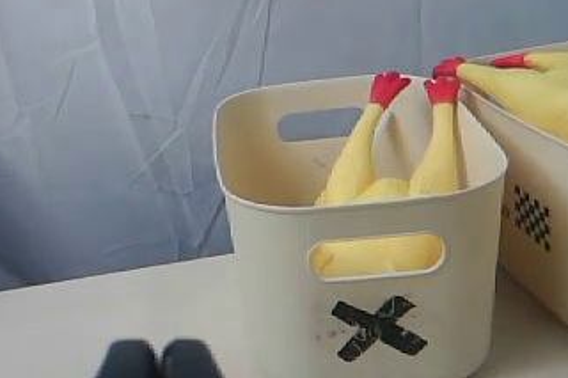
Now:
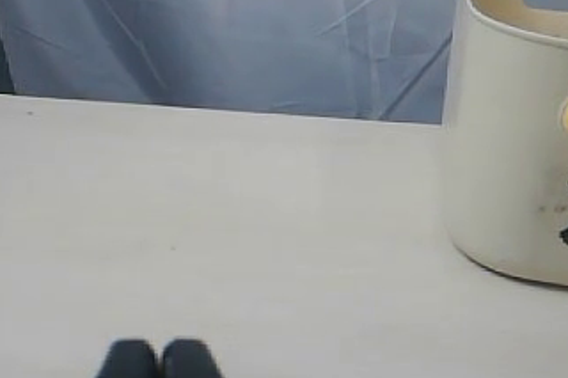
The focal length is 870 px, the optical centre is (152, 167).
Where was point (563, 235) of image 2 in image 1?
[341, 354]
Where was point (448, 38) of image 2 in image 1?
hidden
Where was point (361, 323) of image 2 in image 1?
out of view
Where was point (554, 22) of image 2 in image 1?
[309, 150]
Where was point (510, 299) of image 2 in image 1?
out of view
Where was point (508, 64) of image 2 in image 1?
[259, 231]
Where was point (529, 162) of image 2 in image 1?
[298, 303]
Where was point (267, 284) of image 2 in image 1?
out of view
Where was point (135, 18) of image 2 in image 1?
out of view
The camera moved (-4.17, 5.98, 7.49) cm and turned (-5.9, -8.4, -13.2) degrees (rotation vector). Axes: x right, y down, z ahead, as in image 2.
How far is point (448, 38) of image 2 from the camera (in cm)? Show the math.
Match in image 1: hidden, so can't triangulate
Depth ~ 79.8 cm
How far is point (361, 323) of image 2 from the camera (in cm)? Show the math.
Match in image 1: out of view, so can't triangulate
Depth ~ 45.3 cm
